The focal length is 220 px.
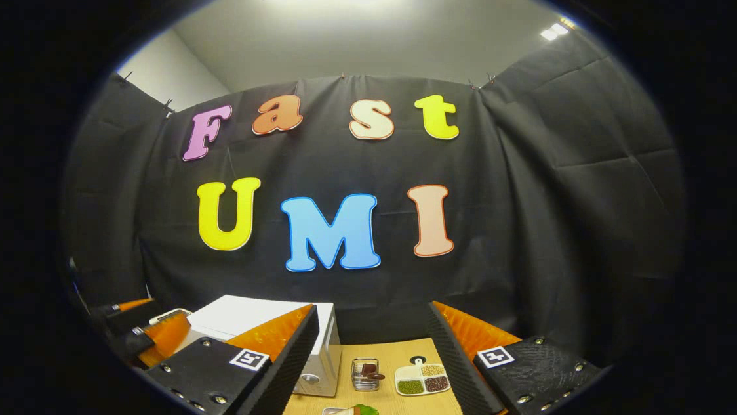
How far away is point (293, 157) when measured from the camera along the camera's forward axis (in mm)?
729

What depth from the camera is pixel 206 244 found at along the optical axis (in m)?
0.649

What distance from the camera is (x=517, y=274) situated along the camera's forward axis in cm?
62.9

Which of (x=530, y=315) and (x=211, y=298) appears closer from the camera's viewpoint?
(x=530, y=315)

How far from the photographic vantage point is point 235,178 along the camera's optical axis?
0.694 meters

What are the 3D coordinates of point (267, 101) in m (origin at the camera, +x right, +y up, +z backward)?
(-0.448, 0.544, -0.749)

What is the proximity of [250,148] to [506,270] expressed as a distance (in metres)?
1.162

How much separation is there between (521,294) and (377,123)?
3.138ft

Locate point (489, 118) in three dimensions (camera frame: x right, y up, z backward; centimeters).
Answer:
(56.4, 48.4, -78.6)

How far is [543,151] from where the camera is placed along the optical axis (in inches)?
20.56

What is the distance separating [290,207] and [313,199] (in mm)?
88

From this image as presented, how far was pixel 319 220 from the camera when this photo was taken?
71.5 cm

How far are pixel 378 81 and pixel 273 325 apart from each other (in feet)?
3.447

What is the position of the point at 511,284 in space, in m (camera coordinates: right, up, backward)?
(0.575, -0.341, -0.643)

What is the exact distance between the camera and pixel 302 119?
29.54 inches

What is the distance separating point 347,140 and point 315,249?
47.3cm

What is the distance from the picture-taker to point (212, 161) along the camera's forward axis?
2.264 feet

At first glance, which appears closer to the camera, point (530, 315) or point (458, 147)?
point (530, 315)

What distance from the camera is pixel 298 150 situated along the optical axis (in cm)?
73.4

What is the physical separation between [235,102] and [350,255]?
3.152 feet
